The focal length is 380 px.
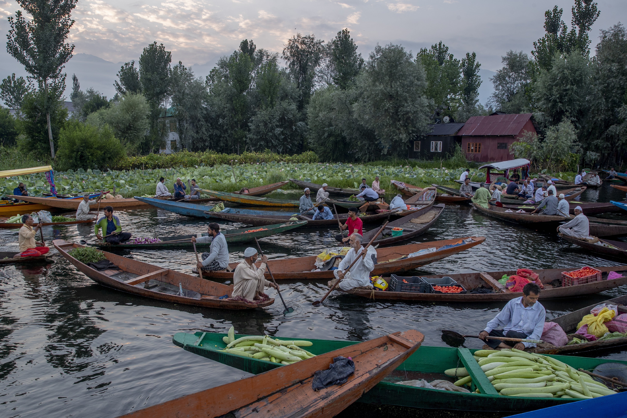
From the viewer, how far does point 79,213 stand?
15.4 m

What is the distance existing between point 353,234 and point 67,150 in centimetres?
2642

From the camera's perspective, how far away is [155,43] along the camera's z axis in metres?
41.9

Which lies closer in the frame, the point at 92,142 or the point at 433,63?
the point at 92,142

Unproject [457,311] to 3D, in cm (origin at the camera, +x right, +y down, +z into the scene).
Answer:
(291, 206, 772)

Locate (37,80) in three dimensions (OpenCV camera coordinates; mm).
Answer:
(-19885, -9256, 27609)

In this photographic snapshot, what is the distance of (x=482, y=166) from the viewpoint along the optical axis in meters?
20.8

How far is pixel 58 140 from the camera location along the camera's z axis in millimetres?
28984

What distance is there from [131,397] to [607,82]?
39.2 meters

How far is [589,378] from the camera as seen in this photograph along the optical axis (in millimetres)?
4555

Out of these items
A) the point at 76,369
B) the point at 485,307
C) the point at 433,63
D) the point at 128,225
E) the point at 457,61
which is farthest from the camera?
the point at 457,61

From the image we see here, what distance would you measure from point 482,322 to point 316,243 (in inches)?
262

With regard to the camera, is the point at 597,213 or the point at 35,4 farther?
the point at 35,4

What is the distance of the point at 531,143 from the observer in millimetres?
29453

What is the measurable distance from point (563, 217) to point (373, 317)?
10288 millimetres

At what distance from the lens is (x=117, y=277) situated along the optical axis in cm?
888

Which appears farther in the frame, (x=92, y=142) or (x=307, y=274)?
(x=92, y=142)

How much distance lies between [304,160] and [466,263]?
32.7 m

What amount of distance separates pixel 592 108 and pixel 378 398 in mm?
37178

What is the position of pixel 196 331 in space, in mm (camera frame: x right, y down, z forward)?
(-1799, 1887, 5895)

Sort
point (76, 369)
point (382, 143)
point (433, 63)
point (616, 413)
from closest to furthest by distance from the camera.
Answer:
1. point (616, 413)
2. point (76, 369)
3. point (382, 143)
4. point (433, 63)

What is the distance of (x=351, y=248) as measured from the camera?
7723 millimetres

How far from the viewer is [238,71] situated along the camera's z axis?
149 feet
